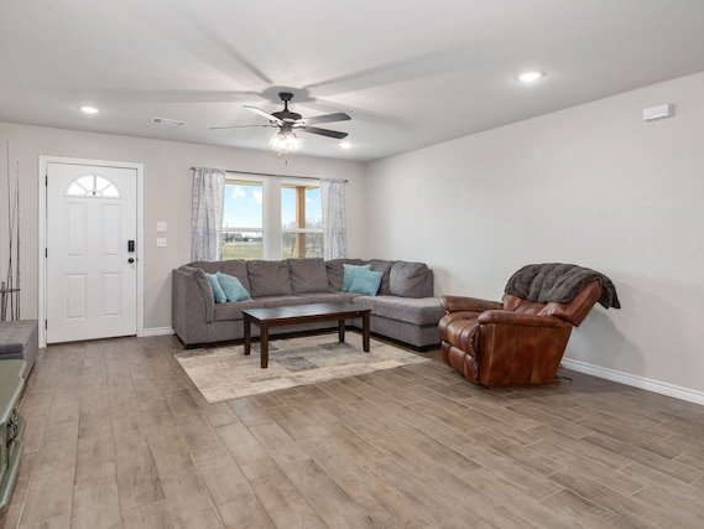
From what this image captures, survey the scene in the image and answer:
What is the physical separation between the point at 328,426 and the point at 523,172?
11.2 ft

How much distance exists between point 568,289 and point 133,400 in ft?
11.6

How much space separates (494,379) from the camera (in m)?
3.52

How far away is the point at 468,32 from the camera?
270 cm

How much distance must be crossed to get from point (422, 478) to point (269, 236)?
15.3ft

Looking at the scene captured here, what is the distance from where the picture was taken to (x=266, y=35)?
269 centimetres

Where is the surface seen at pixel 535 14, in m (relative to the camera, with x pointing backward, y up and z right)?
(-2.49, 1.41, 1.03)

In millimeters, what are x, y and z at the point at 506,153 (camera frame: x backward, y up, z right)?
(-4873, 1233, 1707)

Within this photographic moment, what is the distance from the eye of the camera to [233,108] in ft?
13.5

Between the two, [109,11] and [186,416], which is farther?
[186,416]

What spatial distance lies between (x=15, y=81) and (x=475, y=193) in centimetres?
463

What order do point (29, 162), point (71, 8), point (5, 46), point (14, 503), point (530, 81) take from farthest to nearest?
point (29, 162), point (530, 81), point (5, 46), point (71, 8), point (14, 503)

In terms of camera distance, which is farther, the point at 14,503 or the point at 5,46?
the point at 5,46

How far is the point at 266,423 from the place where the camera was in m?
2.86

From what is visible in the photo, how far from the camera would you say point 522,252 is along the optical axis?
4729mm

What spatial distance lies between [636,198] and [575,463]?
243cm

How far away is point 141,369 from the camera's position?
3.97 meters

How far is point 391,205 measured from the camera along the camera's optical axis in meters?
6.65

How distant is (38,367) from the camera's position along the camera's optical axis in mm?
4006

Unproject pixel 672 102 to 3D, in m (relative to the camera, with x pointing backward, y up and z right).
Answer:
(-3.53, 1.28, 2.53)

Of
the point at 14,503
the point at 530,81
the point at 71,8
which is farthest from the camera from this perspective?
the point at 530,81

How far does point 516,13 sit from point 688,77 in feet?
6.33

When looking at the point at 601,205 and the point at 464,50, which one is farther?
the point at 601,205
